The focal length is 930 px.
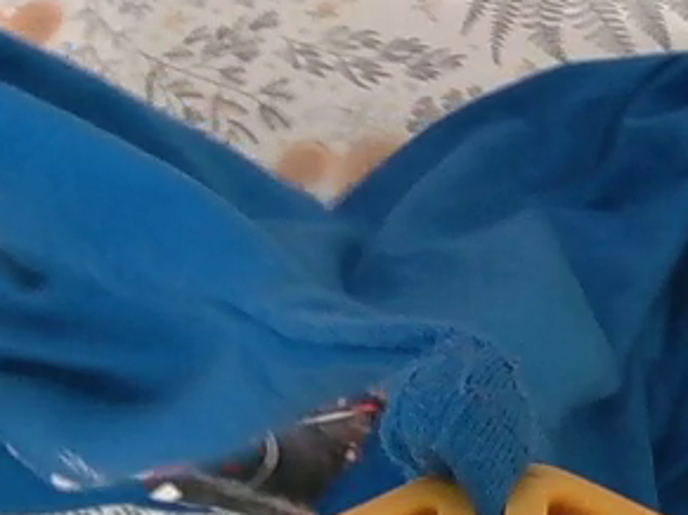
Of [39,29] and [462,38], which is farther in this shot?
[39,29]

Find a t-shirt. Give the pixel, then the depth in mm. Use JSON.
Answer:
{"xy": [490, 431], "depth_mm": 88}

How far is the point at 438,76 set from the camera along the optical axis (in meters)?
0.488

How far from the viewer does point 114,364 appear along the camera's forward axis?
0.329m

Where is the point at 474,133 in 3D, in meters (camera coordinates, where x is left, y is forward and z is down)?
(-0.062, 0.437, -0.059)

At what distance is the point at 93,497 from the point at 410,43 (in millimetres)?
274

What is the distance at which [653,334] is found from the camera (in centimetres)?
34.7

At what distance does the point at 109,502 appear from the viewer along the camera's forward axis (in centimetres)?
46.2

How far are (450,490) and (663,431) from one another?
0.302 m

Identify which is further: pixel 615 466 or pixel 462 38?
pixel 462 38

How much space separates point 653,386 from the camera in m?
0.352

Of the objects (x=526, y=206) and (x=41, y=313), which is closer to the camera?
(x=41, y=313)

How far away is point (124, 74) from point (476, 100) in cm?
22.4

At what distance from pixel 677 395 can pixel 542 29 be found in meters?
0.213

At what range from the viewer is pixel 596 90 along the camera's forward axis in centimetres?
42.1

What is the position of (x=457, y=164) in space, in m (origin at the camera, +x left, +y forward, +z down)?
(-0.053, 0.426, -0.043)

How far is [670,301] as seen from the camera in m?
0.357

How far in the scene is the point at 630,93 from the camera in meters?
0.411
